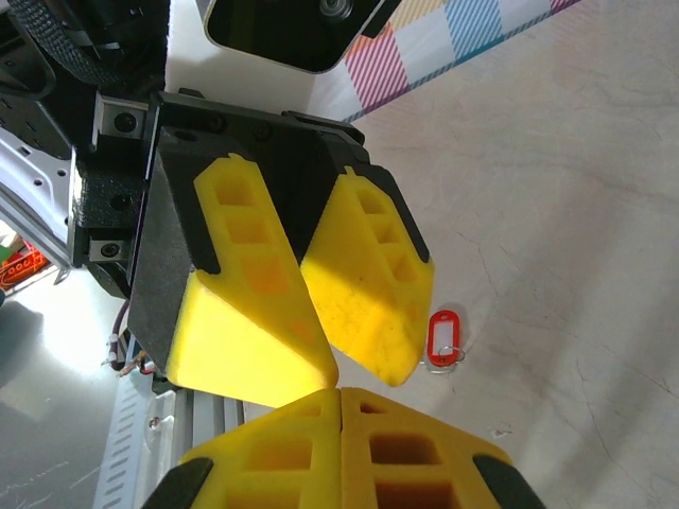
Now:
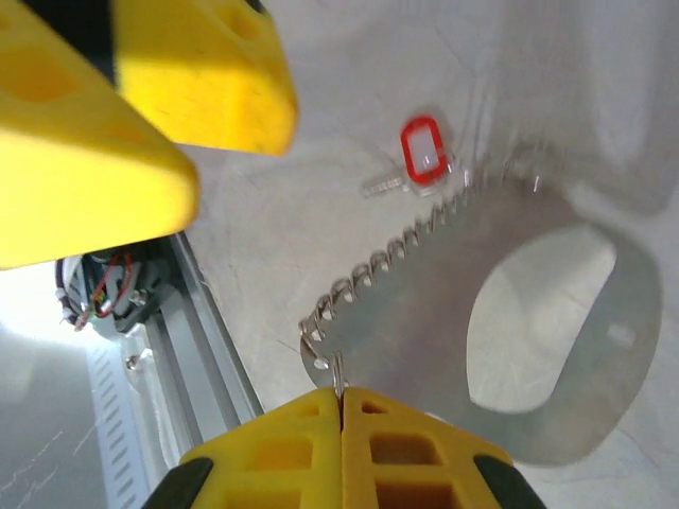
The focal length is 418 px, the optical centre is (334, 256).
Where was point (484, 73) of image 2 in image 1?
[503, 296]
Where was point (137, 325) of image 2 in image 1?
[170, 391]
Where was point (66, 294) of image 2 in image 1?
[117, 340]
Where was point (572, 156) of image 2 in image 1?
[550, 385]
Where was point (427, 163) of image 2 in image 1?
[443, 350]
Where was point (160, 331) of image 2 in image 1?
[187, 403]
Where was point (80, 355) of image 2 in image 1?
[110, 398]
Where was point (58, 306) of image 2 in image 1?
[106, 349]
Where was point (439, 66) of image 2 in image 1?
[473, 277]
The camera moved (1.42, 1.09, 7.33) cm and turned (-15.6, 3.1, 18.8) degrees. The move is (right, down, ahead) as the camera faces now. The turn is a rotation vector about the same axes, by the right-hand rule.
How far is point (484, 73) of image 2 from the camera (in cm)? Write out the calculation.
In image 1: (503, 296)
Lens distortion: small
With the camera's turn undone = (503, 296) rotated by (15.6, -3.1, -18.8) degrees = (467, 130)
Shift in y = 130 − 73 = 57 px
Pixels from centre = 130 − 256 = -126 px
Depth = (focal length × move down − pixels from centre × move ahead) / shift = (418 × 1.09 − (-126) × 7.33) / 57 = (455.62 − (-923.58)) / 57 = 1379.2 / 57 = 24.2 cm
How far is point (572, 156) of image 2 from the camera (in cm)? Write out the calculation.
In image 1: (550, 385)
Lens distortion: small
With the camera's turn undone = (550, 385) rotated by (15.6, -3.1, -18.8) degrees = (528, 199)
Shift in x = 528 − 572 = -44 px
Pixels from centre = 528 − 334 = 194 px
Depth = (focal length × move right − pixels from centre × move ahead) / shift = (418 × 1.42 − 194 × 7.33) / (-44) = (593.56 − 1422.02) / (-44) = -828.46 / (-44) = 18.8 cm
